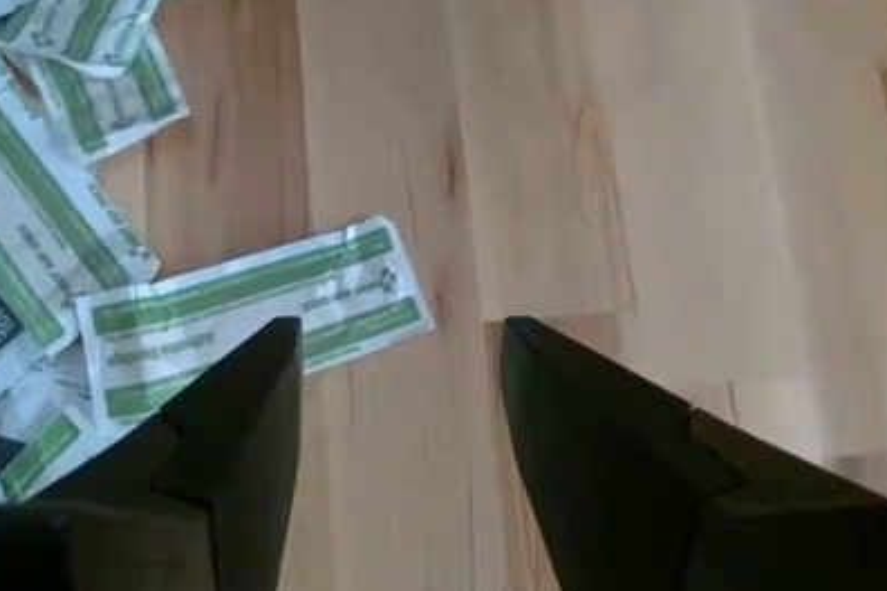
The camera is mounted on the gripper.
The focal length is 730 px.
Does moving the green strip located at (133, 316) to the image centre require decreasing its x-coordinate?

No

If an object sitting exactly at the photo's centre swapped places with the green strip located at (133, 316), which way would the green strip located at (133, 316) move, left or right?

Right

